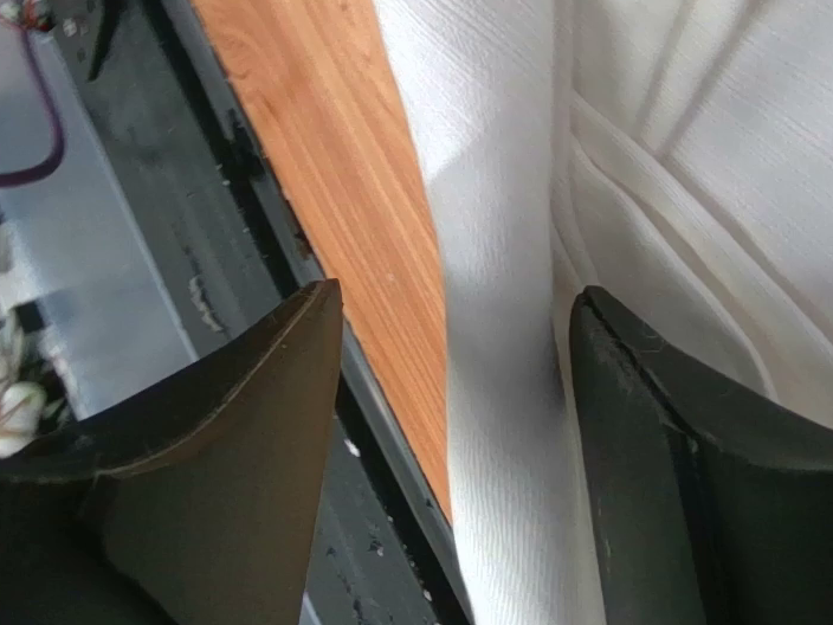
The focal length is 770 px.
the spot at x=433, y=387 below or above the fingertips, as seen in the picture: below
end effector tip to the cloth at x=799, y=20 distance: 8cm
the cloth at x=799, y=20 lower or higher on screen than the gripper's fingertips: higher
